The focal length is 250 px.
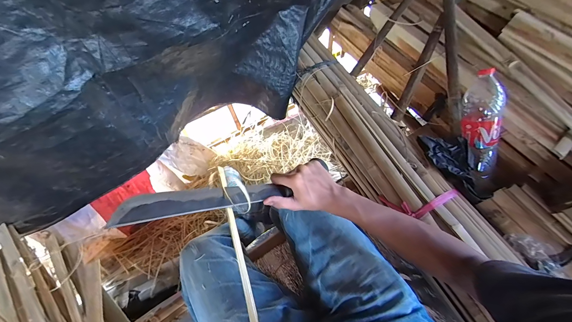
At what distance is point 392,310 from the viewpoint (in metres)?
0.454

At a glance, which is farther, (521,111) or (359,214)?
(521,111)

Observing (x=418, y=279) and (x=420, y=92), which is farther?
(x=420, y=92)

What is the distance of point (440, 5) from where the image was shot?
70.7 centimetres

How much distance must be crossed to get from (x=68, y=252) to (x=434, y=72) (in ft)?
3.735

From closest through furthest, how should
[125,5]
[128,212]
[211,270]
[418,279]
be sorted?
[128,212] → [125,5] → [211,270] → [418,279]

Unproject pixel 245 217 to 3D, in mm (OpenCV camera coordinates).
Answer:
(-157, 219, 944)

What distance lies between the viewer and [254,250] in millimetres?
642

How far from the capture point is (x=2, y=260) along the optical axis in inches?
23.44

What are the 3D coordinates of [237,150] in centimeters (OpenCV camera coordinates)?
(-24.7, -5.1, 124.3)

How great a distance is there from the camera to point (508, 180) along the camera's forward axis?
710 millimetres

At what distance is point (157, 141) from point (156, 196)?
460 millimetres

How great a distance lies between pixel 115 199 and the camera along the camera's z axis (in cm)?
88.3

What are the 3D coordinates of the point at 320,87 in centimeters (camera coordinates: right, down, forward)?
(10.6, -22.2, 74.6)

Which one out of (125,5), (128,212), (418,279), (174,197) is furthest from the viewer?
(418,279)

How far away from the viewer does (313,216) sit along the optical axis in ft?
1.894

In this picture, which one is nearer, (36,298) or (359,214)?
(359,214)

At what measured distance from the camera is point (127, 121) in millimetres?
634

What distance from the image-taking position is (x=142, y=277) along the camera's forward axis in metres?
0.982

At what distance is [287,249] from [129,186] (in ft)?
1.886

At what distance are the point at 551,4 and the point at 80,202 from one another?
1.473 metres

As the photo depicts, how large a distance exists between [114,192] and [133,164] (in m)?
0.220

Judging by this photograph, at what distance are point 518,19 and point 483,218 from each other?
0.513m
